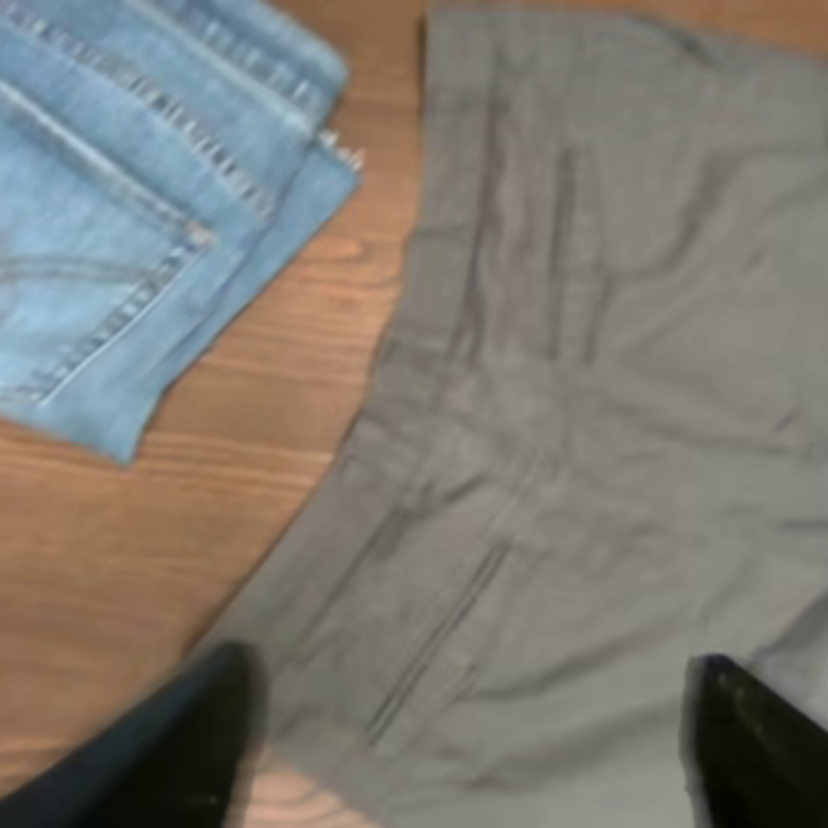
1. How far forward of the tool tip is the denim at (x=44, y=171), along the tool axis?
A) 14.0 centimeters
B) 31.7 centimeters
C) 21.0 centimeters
B
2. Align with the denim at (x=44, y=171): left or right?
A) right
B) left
B
